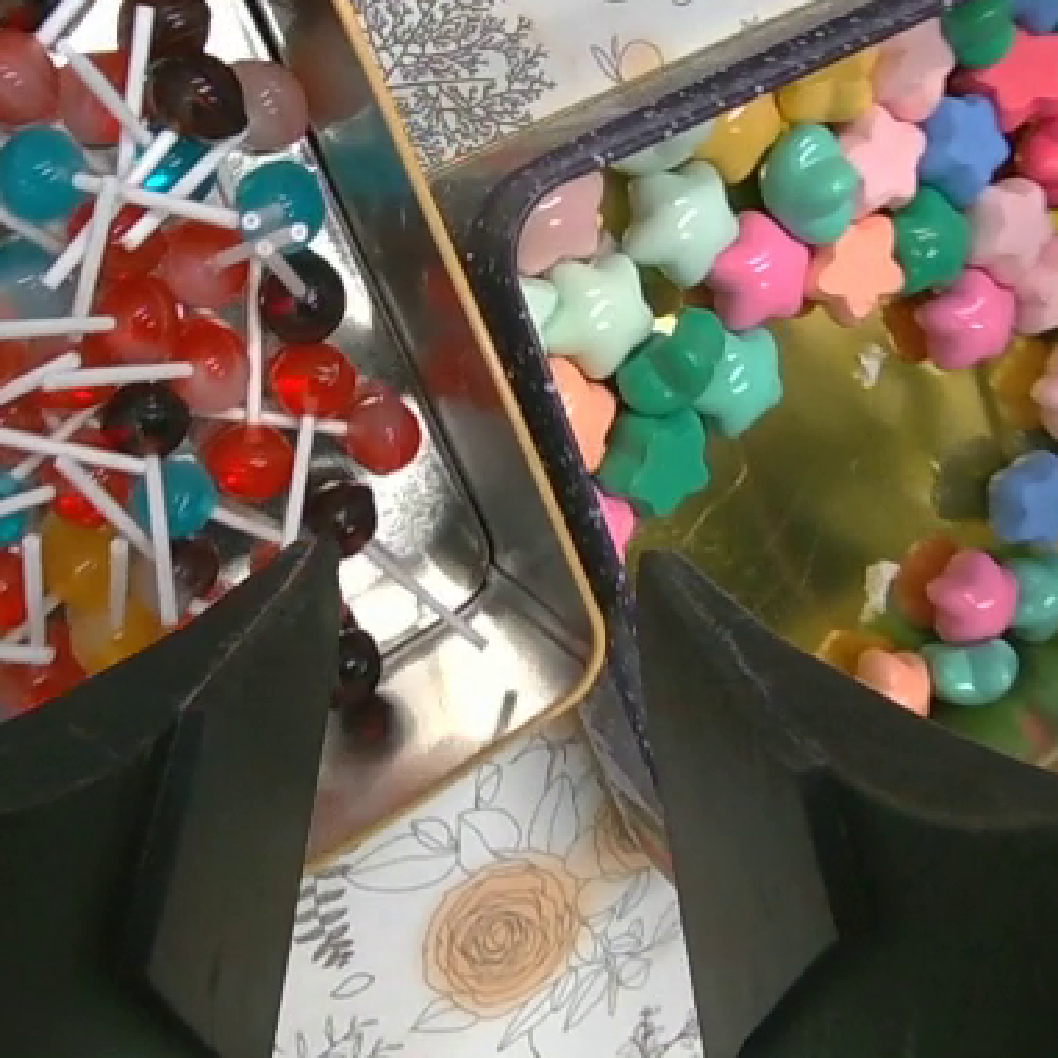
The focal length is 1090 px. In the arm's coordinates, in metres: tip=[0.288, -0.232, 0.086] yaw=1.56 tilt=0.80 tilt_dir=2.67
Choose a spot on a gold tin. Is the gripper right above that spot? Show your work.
Gold tin: pixel (878, 451)
Where the gripper would land: (361, 488)
Gap right in the picture ~ 0.130 m
Gap up in the picture ~ -0.004 m
Picture right, in the arm's axes = (cos(yaw), sin(yaw)) = (cos(1.56), sin(1.56)) = (0.011, 1.000)
Picture up, in the arm's axes = (-sin(yaw), cos(yaw)) = (-1.000, 0.011)
Move = gap right * picture right + gap up * picture up = 0.130 * (0.011, 1.000) + (-0.004) * (-1.000, 0.011) = (0.005, 0.130) m
New position = tip + move = (0.288, -0.232) + (0.005, 0.130) = (0.293, -0.102) m
Length of the move = sqrt(0.005**2 + 0.130**2) = 0.130 m
Lined up (within 0.02 m)? 0.130 >= 0.02, so no
